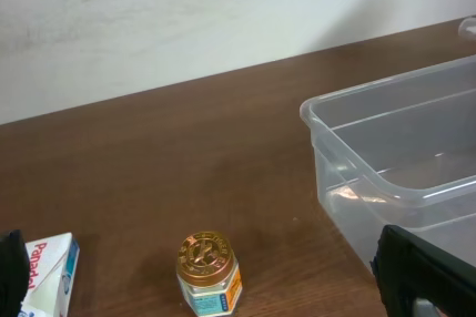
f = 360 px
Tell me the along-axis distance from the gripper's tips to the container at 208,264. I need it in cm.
Roughly 10 cm ahead of the tips.

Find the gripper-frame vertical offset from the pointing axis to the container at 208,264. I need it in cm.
It's 12 cm down in the gripper's frame.

